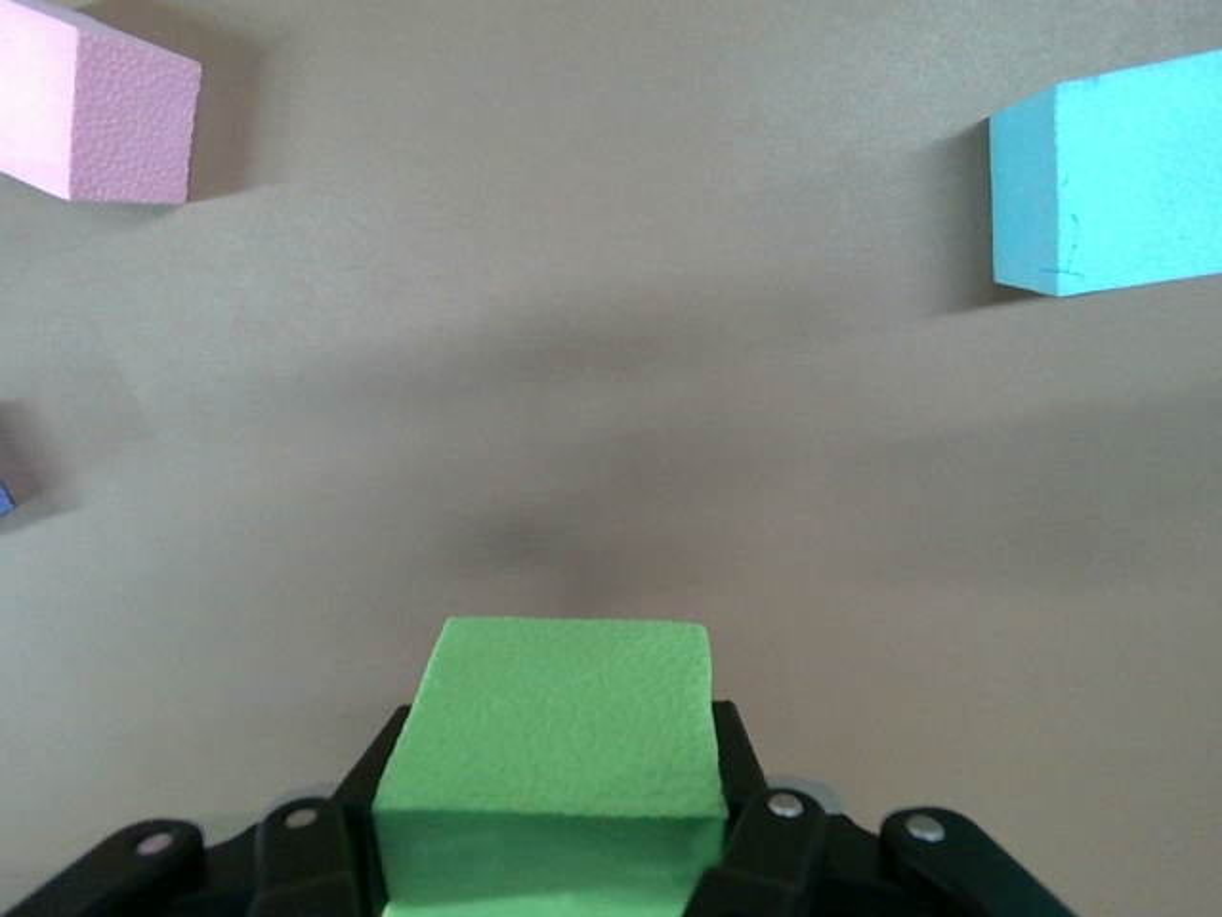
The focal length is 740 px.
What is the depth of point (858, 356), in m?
0.293
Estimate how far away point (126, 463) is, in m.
0.381
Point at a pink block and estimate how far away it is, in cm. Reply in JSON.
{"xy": [86, 106], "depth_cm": 26.9}
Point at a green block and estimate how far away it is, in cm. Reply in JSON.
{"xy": [556, 734], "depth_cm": 12.5}
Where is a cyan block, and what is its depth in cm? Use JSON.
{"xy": [1117, 172], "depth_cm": 20.4}
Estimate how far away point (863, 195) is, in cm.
27.5
